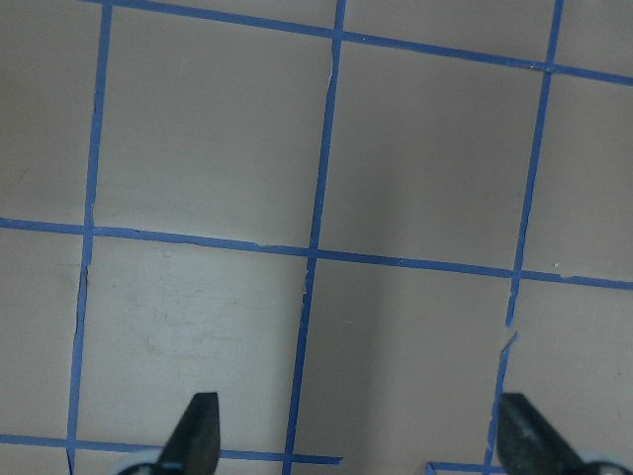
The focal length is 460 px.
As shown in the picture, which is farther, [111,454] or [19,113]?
[111,454]

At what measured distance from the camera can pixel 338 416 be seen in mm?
528

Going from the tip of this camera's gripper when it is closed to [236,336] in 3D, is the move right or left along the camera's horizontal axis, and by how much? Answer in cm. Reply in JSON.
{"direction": "left", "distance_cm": 10.5}

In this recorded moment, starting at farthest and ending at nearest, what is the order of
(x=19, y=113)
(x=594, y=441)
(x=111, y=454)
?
1. (x=594, y=441)
2. (x=111, y=454)
3. (x=19, y=113)

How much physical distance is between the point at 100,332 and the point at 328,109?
0.35 m

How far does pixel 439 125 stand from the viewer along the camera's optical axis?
51.1 cm

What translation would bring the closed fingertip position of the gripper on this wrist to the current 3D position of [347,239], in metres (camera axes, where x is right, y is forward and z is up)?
(0.018, 0.352, 0.055)

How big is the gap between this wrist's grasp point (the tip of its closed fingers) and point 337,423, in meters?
0.40

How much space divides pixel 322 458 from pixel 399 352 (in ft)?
0.50

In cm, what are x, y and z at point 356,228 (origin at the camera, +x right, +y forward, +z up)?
(4.0, 51.2, 1.0)

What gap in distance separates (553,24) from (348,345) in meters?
0.43

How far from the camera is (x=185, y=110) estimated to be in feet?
1.59

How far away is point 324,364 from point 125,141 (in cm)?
32.7

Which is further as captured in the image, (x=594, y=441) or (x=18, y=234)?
(x=594, y=441)

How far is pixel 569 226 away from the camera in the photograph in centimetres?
53.5

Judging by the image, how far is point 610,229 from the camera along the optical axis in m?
0.54

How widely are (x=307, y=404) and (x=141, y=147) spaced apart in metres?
0.34

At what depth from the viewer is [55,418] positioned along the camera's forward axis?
498 millimetres

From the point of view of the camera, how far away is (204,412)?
0.431 ft

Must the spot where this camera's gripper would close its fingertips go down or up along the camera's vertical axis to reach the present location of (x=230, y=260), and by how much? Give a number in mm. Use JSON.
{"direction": "up", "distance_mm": 32}

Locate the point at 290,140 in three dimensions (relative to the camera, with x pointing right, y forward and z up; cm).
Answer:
(-3.3, 49.7, 10.5)

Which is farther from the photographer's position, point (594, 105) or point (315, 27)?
point (594, 105)

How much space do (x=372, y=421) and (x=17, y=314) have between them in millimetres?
408

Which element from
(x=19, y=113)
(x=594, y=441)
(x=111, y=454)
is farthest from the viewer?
(x=594, y=441)

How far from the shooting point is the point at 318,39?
49.1 centimetres

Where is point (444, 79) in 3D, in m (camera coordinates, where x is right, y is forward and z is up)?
(0.137, 0.507, 0.174)

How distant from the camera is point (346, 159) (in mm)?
504
